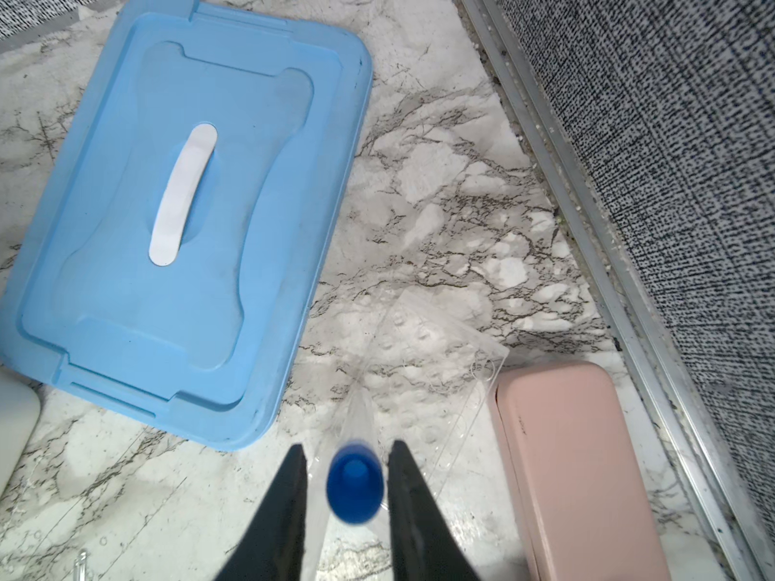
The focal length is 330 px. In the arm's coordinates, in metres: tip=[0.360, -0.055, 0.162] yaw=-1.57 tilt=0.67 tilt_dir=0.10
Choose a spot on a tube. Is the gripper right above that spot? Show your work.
Tube: pixel (353, 482)
Going straight down, the gripper lands at: (337, 464)
Error right in the image ≈ 0.005 m
Error up in the image ≈ -0.001 m
Image right, in the arm's axes = (cos(yaw), sin(yaw)) = (cos(-1.57), sin(-1.57)) = (0.001, -1.000)
Image up, in the arm's axes = (-sin(yaw), cos(yaw)) = (1.000, 0.001)
Move = error right × image right + error up × image up = 0.005 × (0.001, -1.000) + (-0.001) × (1.000, 0.001) = (-0.001, -0.005) m
Goal = tip + move = (0.360, -0.055) + (-0.001, -0.005) = (0.359, -0.060) m
Distance to move = √((-0.001)² + (-0.005)²) = 0.005 m
Lined up (within 0.02 m)? 0.005 < 0.02, so yes
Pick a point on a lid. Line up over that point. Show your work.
Lid: pixel (241, 226)
Going straight down, the gripper lands at: (337, 464)
Error right in the image ≈ -0.086 m
Error up in the image ≈ 0.119 m
Image right, in the arm's axes = (cos(yaw), sin(yaw)) = (cos(-1.57), sin(-1.57)) = (0.001, -1.000)
Image up, in the arm's axes = (-sin(yaw), cos(yaw)) = (1.000, 0.001)
Move = error right × image right + error up × image up = -0.086 × (0.001, -1.000) + 0.119 × (1.000, 0.001) = (0.119, 0.086) m
Goal = tip + move = (0.360, -0.055) + (0.119, 0.086) = (0.479, 0.031) m
Distance to move = √(0.119² + 0.086²) = 0.147 m
Already lined up (within 0.02 m)? 0.147 ≥ 0.02, so no
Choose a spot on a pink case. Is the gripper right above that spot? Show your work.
Pink case: pixel (568, 478)
Going straight down, the gripper lands at: (337, 464)
Error right in the image ≈ 0.130 m
Error up in the image ≈ -0.040 m
Image right, in the arm's axes = (cos(yaw), sin(yaw)) = (cos(-1.57), sin(-1.57)) = (0.001, -1.000)
Image up, in the arm's axes = (-sin(yaw), cos(yaw)) = (1.000, 0.001)
Move = error right × image right + error up × image up = 0.130 × (0.001, -1.000) + (-0.040) × (1.000, 0.001) = (-0.040, -0.130) m
Goal = tip + move = (0.360, -0.055) + (-0.040, -0.130) = (0.320, -0.185) m
Distance to move = √((-0.040)² + (-0.130)²) = 0.136 m
Lined up (within 0.02 m)? 0.136 ≥ 0.02, so no
